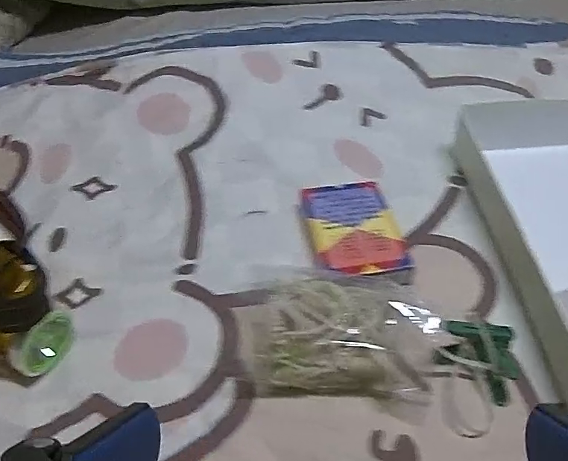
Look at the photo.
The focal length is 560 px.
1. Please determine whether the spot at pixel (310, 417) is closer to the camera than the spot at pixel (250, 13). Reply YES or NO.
YES
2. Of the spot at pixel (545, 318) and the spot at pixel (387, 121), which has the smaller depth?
spot at pixel (545, 318)
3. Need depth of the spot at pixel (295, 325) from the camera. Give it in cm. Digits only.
31.5
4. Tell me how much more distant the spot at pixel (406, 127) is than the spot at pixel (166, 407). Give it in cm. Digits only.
17.2
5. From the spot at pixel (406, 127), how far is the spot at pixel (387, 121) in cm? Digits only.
1.8
